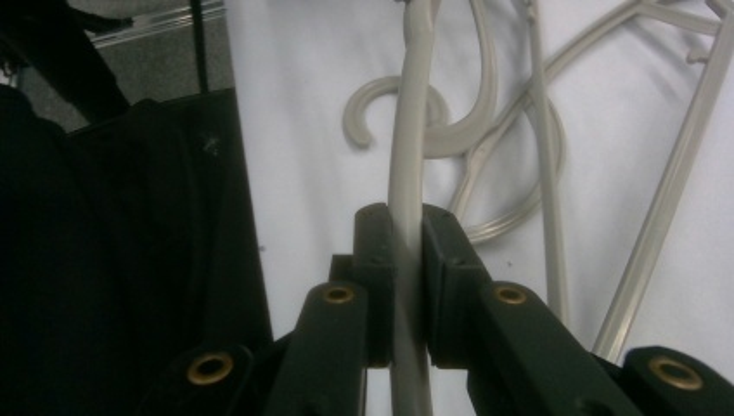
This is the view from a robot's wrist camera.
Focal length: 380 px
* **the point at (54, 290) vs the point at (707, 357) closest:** point at (707, 357)
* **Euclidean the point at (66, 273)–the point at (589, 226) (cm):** 30.2
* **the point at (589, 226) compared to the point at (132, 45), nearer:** point at (589, 226)
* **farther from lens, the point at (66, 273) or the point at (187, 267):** point at (187, 267)
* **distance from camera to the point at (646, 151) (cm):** 21.9
